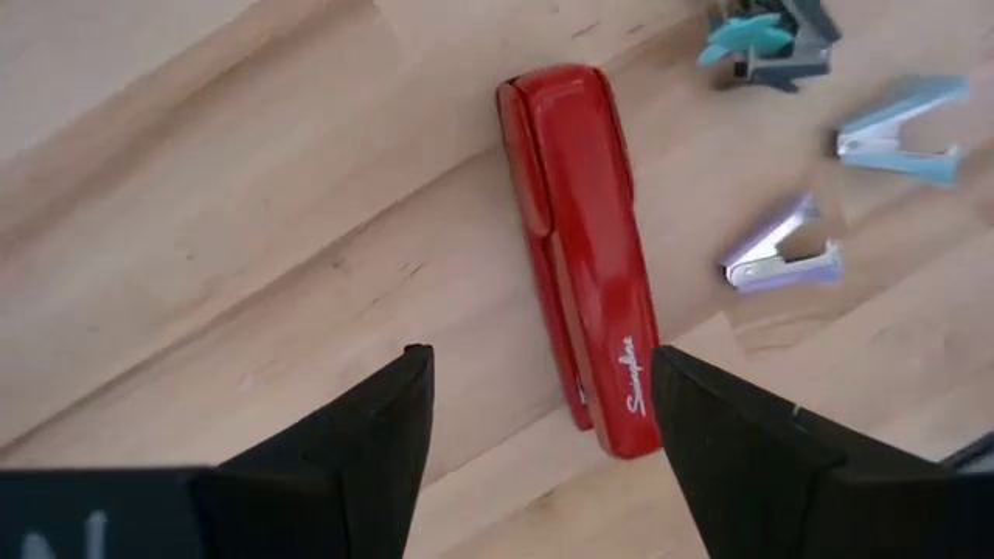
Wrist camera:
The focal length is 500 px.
Which thirds line would the teal staple remover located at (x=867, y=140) have to cross the centre of the frame to reach: left or right?
(A) right
(B) left
(B)

To keep the teal staple remover in the shot while discarding one half, right or left, which half goes?
(A) left
(B) right
(A)

